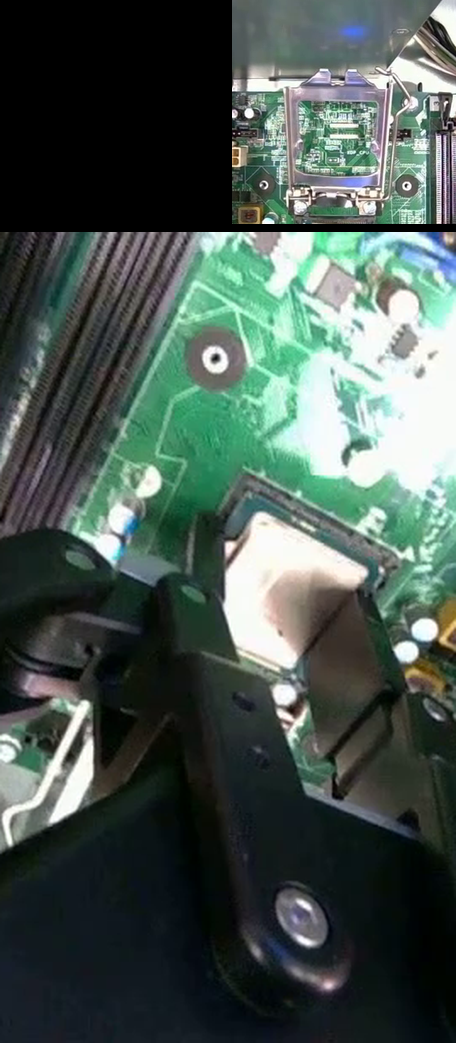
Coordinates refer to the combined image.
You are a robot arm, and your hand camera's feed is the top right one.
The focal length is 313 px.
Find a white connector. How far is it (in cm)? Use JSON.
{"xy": [232, 155], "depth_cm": 15.4}
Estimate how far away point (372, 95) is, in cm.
13.7
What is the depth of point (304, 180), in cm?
15.7
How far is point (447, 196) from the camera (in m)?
0.161
